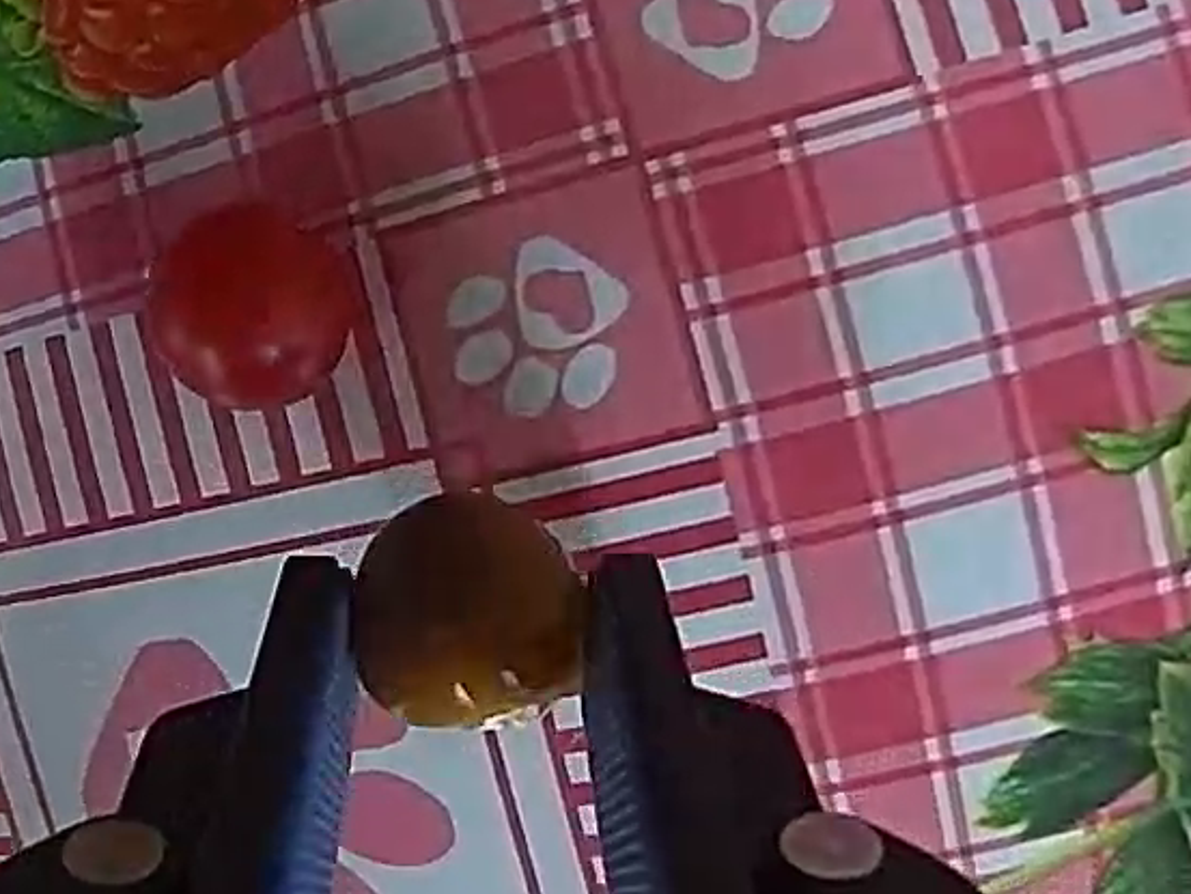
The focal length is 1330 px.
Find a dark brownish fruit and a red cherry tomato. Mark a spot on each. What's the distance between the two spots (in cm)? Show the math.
Dark brownish fruit: at (464, 599), depth: about 11.7 cm
Red cherry tomato: at (248, 306), depth: about 13.1 cm
Gap across the image: about 3.4 cm
Depth gap = 13.1 - 11.7 = 1.4 cm
Total distance = sqrt(gap across the image^2 + depth gap^2) = sqrt(3.4^2 + 1.4^2) = 3.7 cm
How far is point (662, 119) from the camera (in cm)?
13.3
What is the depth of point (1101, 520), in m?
0.119
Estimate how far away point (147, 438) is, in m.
0.153
